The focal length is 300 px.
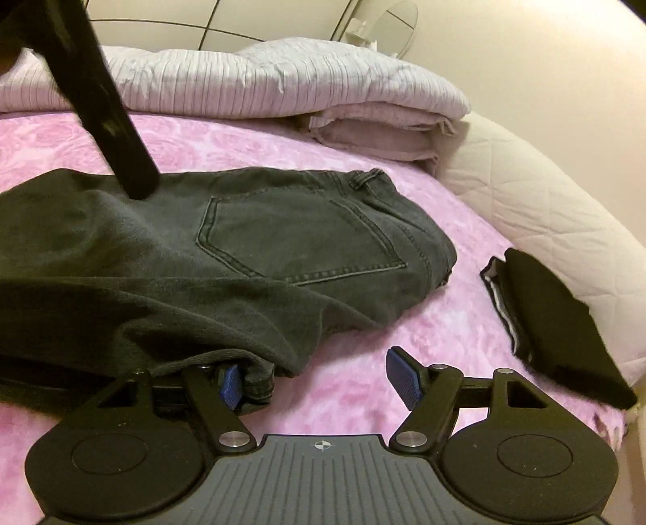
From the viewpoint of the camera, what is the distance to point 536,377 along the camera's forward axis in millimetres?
314

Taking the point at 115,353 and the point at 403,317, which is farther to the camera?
the point at 403,317

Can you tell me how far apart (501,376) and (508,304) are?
393 millimetres

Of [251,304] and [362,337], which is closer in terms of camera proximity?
[251,304]

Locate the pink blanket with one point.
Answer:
(343, 161)

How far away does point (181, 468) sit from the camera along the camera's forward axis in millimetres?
44

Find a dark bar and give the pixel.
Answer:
(100,101)

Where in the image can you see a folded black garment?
[561,323]

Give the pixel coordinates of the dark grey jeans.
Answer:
(283, 238)

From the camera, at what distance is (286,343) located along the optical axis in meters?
0.134

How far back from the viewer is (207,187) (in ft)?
0.707

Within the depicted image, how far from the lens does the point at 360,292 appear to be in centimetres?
19.3

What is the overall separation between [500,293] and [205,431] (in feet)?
1.566

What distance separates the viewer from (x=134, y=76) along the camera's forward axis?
1.295 feet

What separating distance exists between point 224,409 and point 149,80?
62.0 centimetres

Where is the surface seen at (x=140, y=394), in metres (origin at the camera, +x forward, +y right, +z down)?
(0.068, -0.049, 0.033)

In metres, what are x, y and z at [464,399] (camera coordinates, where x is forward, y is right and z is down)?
(0.081, 0.048, 0.039)

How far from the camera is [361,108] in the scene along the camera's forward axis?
25.60 inches

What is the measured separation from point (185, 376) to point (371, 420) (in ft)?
0.470

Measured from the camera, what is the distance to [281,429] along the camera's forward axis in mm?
158
